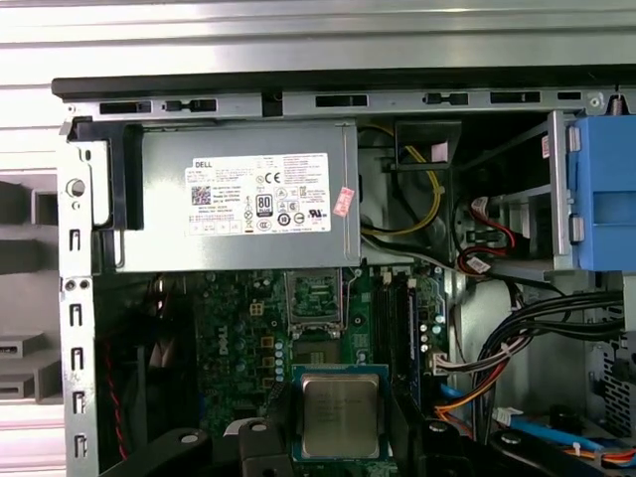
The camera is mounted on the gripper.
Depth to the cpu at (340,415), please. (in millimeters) About 148mm from the camera.
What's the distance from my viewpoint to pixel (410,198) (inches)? I'd estimate 14.4in.
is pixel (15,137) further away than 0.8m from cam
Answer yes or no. no
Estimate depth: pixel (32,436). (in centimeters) Around 36.3cm.
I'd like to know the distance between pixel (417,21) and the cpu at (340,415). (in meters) Somewhere around 0.366m.
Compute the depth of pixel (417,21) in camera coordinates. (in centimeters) Maybe 37.1cm.
